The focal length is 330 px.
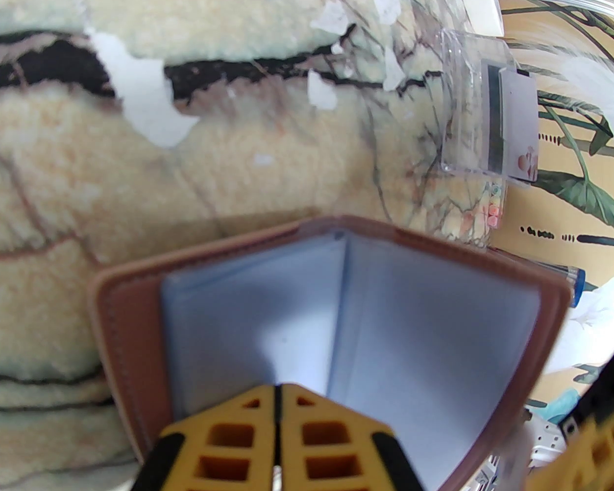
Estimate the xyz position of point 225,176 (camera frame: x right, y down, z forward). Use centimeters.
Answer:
(-1.9, -1.6, 7.4)

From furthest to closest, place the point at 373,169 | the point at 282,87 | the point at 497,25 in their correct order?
the point at 497,25, the point at 373,169, the point at 282,87

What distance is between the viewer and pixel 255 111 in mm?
76

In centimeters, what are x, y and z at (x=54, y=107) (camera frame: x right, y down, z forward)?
(-4.4, -2.4, 4.0)

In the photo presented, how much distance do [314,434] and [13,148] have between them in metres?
0.09

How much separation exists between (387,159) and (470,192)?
19.9 centimetres

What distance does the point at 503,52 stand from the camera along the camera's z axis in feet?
0.55

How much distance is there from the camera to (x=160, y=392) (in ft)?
0.20

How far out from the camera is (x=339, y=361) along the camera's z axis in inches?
4.33

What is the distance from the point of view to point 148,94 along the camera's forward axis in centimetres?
5.4

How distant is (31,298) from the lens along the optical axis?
1.72 inches

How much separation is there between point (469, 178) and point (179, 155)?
11.34 inches

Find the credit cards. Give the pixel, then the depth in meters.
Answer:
(517, 125), 0.195 meters

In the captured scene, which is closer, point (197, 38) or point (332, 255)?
point (197, 38)

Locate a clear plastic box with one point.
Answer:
(463,116)

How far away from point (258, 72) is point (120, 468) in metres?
0.12

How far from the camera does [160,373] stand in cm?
6.1

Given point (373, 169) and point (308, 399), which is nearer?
point (308, 399)

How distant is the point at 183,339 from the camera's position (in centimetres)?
6.2
